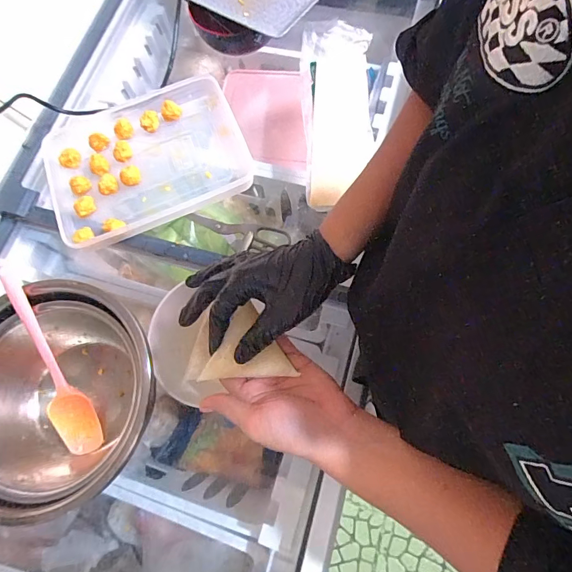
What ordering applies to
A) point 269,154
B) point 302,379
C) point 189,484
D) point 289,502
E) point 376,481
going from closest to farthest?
point 376,481, point 302,379, point 289,502, point 189,484, point 269,154

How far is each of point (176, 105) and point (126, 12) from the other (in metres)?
0.323

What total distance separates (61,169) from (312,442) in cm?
56.1

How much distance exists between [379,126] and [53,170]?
0.524 meters

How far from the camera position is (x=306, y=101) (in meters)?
0.625

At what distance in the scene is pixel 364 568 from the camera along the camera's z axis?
1134 mm

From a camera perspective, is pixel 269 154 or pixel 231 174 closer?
pixel 231 174

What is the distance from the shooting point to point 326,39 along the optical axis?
63.1 cm

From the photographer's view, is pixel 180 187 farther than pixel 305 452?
Yes

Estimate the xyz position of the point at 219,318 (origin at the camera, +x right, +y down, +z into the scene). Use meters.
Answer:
(-0.061, 0.030, 0.360)

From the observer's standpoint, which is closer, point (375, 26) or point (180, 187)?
point (180, 187)

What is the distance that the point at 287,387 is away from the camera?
36.0cm

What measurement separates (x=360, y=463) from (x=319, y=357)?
0.264 m

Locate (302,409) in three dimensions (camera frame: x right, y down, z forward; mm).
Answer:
(13, 100, 326)

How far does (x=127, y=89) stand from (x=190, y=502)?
730 millimetres

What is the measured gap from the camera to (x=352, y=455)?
31.2cm

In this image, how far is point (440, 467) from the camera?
30.0 cm

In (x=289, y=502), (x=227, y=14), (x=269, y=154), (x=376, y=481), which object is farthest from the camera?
(x=269, y=154)

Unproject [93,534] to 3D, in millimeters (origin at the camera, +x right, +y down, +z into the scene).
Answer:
(-282, 363, 585)

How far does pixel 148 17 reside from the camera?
73.8cm

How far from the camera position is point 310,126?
616 mm

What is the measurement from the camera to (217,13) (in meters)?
0.583

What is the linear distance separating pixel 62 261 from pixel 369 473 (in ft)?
2.017
